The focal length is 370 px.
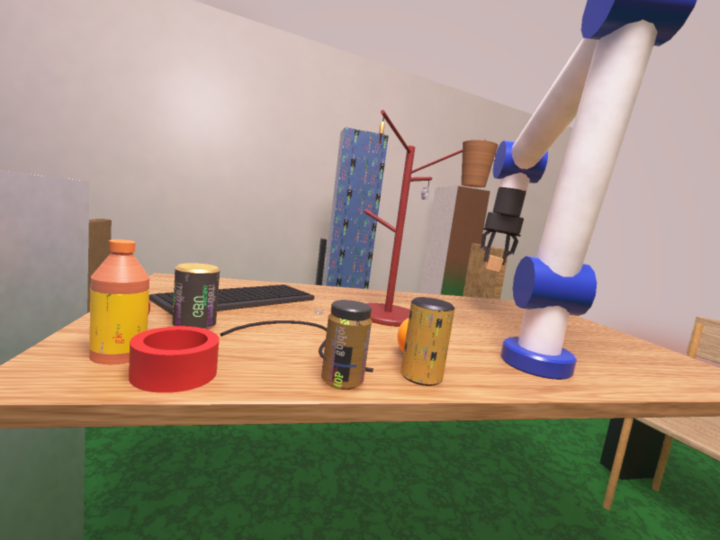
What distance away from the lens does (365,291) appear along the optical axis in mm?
1183

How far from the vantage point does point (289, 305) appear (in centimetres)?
89.6

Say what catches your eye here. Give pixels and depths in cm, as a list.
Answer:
- keyboard [243, 297]: 85.1 cm
- jar [346, 344]: 48.9 cm

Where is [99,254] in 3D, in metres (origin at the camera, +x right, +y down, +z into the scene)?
(-1.425, -0.086, 2.018)

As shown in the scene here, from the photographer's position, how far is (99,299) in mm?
477

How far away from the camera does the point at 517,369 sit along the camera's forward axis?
26.18 inches

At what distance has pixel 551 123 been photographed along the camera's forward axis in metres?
0.757

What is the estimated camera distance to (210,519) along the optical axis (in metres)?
1.280

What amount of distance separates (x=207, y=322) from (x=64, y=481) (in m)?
0.793

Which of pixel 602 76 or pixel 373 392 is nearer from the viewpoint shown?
pixel 373 392

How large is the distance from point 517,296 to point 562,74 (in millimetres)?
413

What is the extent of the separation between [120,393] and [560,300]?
662 millimetres

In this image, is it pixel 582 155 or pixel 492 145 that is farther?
pixel 492 145

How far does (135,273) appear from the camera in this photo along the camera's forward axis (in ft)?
1.626

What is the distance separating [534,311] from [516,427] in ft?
5.932

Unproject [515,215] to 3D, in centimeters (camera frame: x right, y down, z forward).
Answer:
(40.5, -14.2, 96.3)

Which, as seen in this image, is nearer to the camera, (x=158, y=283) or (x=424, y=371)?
(x=424, y=371)

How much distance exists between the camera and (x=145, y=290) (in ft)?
1.670
